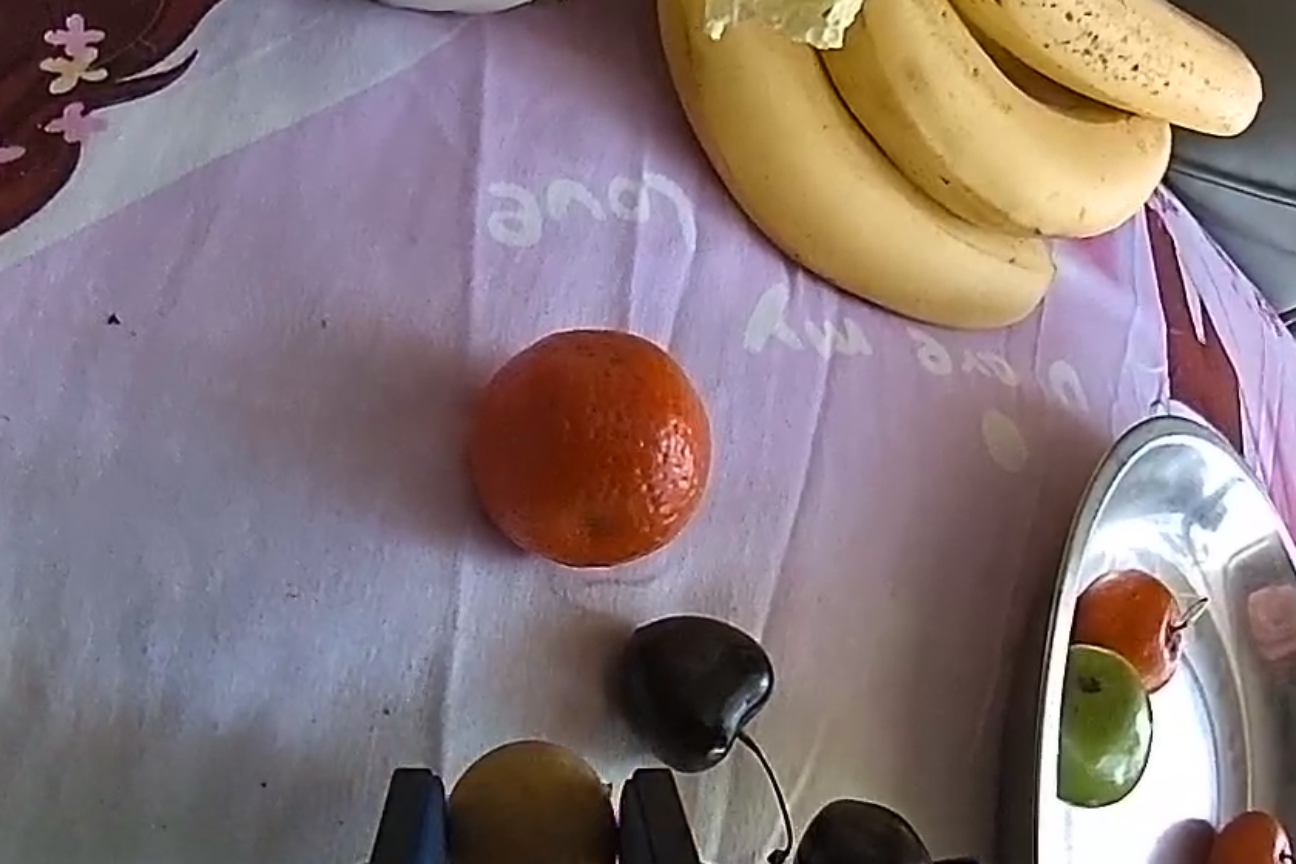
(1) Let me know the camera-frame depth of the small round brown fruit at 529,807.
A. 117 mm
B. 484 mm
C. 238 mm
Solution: A. 117 mm
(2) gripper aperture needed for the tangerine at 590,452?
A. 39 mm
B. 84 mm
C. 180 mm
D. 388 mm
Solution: A. 39 mm
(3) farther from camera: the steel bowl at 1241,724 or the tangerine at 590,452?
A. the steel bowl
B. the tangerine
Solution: A. the steel bowl
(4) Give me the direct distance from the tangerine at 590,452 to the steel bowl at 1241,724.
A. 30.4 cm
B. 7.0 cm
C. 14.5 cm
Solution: A. 30.4 cm
